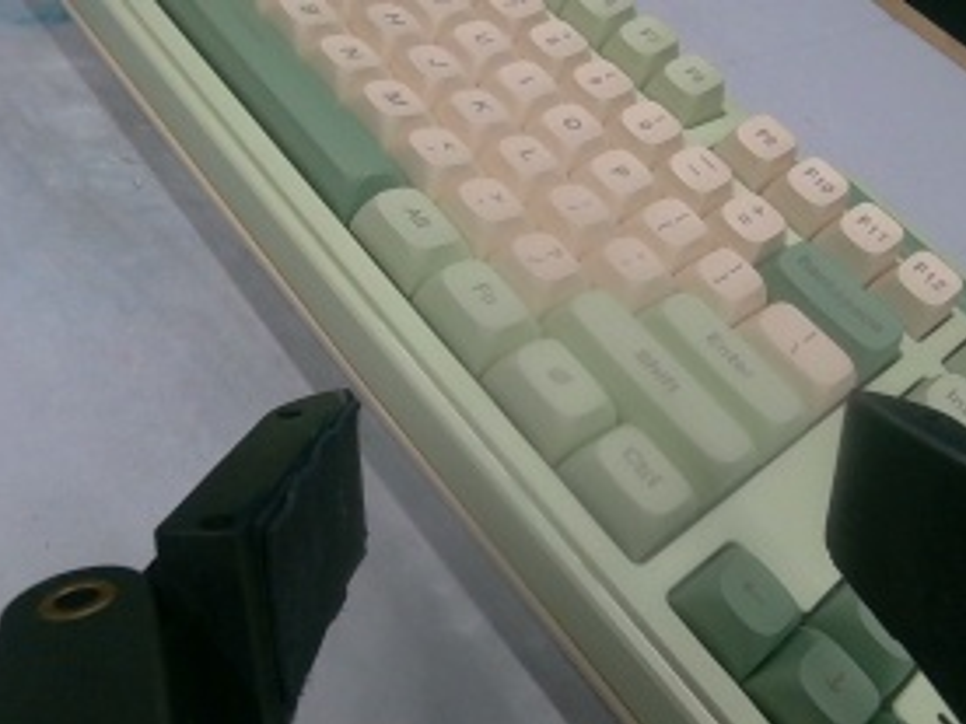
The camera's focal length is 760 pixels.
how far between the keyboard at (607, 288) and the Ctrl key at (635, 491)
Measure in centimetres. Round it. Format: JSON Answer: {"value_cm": 5}
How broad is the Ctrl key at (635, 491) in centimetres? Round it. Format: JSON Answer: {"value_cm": 2}
